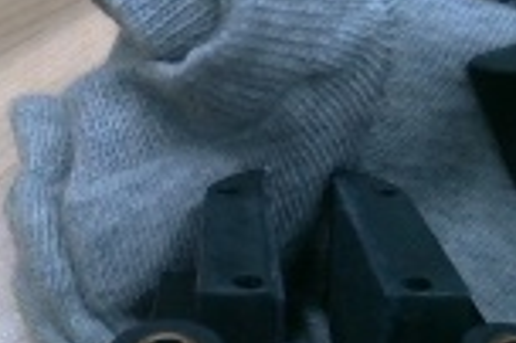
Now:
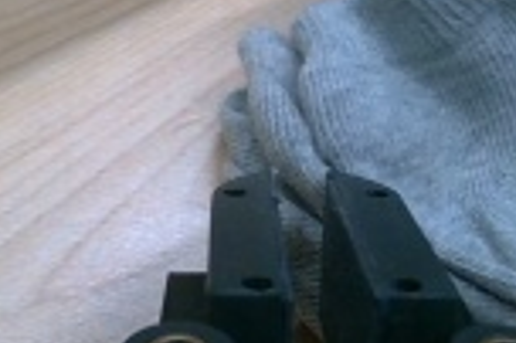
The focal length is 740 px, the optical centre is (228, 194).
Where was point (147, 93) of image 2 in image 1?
out of view
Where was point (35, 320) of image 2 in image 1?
out of view
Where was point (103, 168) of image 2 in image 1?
out of view
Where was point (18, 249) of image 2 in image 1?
out of view
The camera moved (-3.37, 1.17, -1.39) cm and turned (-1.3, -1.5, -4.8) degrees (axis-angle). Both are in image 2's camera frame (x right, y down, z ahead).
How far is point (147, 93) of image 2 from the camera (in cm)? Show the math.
Match in image 1: out of view, so can't triangulate
Estimated depth ≈ 14.4 cm
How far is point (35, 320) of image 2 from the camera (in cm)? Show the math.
Match in image 1: out of view, so can't triangulate
Estimated depth ≈ 11.6 cm
